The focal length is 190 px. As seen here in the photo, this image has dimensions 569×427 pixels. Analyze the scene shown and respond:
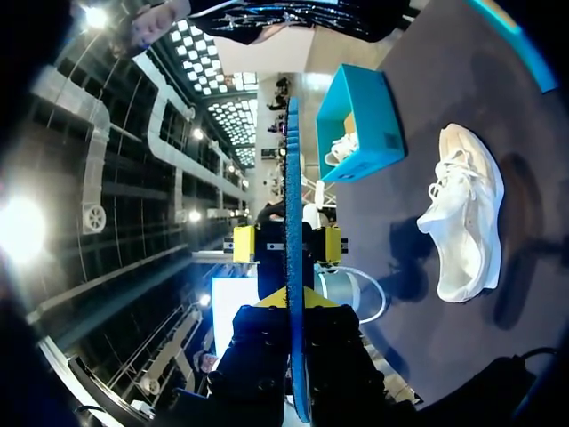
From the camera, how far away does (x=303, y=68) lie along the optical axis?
4.518 meters

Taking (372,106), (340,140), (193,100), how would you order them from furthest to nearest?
1. (193,100)
2. (340,140)
3. (372,106)

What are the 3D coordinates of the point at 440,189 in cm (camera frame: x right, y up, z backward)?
(20.7, 4.2, -21.0)

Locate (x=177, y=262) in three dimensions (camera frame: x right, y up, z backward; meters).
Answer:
(-4.260, -1.571, -5.543)

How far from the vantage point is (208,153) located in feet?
22.778

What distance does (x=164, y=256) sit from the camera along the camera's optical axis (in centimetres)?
497.2

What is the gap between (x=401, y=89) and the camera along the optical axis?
13.94 inches

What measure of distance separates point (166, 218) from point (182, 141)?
2888 mm

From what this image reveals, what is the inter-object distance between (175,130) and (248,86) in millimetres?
3167

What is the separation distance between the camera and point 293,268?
0.079 metres

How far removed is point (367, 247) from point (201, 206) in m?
7.606

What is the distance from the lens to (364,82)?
39.7 cm

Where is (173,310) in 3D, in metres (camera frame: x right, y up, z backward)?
(-4.309, -3.190, -4.919)

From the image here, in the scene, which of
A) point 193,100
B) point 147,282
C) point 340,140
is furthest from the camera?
point 193,100

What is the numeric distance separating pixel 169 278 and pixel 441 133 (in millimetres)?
6983

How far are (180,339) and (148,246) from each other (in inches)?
141.16

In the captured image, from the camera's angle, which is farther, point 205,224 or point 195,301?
point 205,224

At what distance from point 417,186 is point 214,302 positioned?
1.987 metres

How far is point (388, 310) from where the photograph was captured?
49.5 cm

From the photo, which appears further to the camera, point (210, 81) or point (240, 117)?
point (240, 117)

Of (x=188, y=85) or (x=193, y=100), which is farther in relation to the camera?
(x=193, y=100)

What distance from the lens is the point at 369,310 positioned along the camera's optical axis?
61.8cm

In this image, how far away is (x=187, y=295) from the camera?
5789 mm
